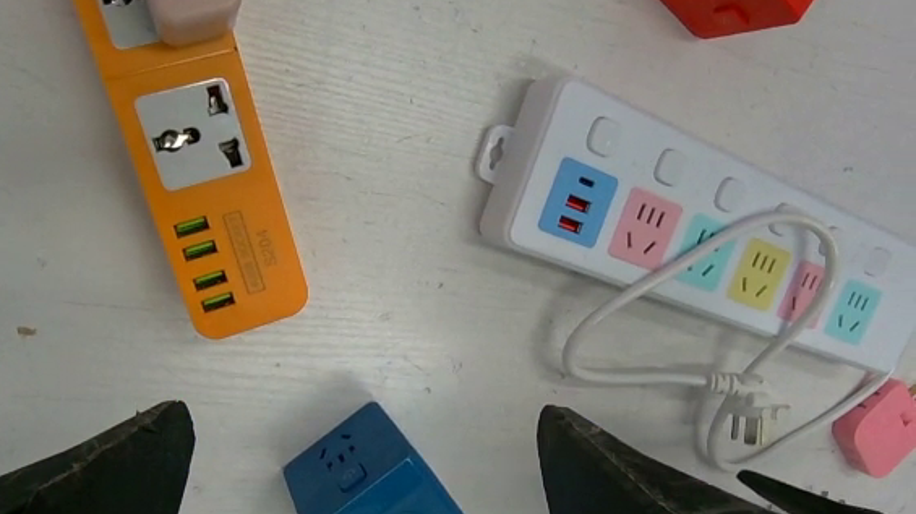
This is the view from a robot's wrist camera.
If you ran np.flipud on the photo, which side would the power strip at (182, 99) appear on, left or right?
left
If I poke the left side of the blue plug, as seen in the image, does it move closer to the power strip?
no
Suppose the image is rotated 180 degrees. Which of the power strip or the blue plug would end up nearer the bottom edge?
the power strip
